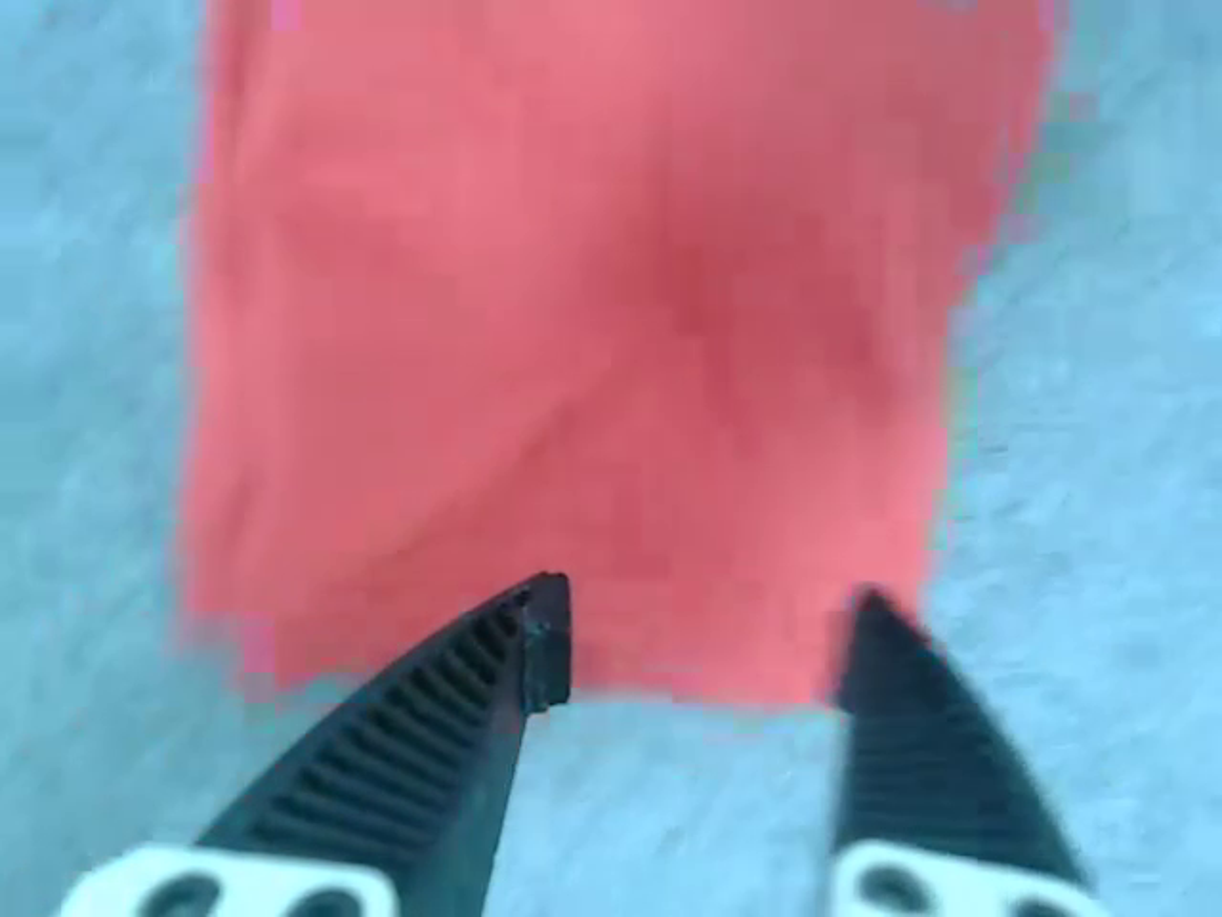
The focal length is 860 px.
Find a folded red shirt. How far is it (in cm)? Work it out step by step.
Location: (571, 325)
Opposite edges: (188, 330), (944, 353)
Size in the image = √((944 − 188)² + (353 − 330)²) = 756 px
True size ≈ 16.6 cm
Depth = focal length × true size ÷ size in the image = 860 × 16.6 ÷ 756 = 18.9 cm
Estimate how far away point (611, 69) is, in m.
0.177
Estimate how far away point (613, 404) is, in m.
0.194
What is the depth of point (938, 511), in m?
0.212
